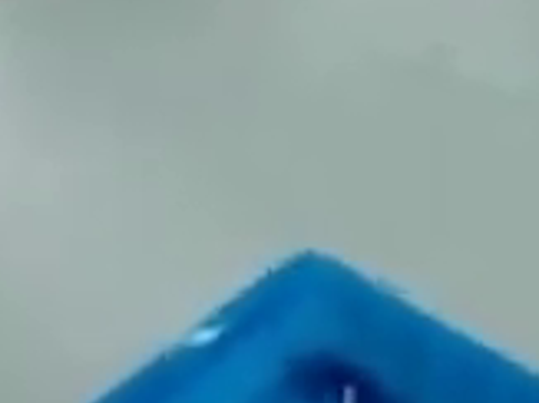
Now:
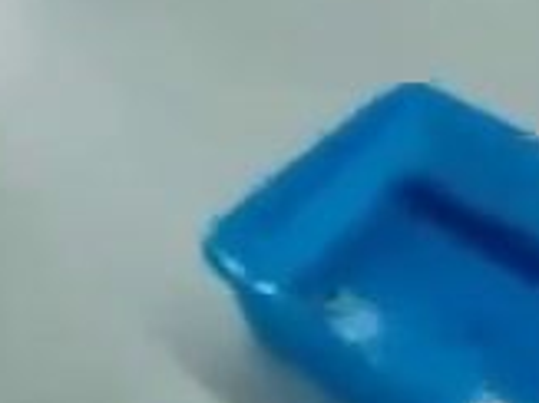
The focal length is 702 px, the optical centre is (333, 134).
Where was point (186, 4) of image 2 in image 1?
[107, 128]
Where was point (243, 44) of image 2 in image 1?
[158, 179]
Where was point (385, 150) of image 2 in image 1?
[279, 329]
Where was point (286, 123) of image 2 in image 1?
[192, 276]
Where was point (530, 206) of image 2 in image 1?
[443, 396]
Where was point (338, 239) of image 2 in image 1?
out of view
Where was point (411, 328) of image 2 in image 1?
out of view
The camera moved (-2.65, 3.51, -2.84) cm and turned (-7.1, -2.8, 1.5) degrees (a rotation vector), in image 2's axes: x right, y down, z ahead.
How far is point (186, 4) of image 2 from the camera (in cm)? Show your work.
In image 1: (107, 128)
Lens distortion: too large to triangulate
Depth by eye ≈ 48.8 cm
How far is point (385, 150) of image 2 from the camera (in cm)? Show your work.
In image 1: (279, 329)
Lens distortion: too large to triangulate
Depth by eye ≈ 30.6 cm
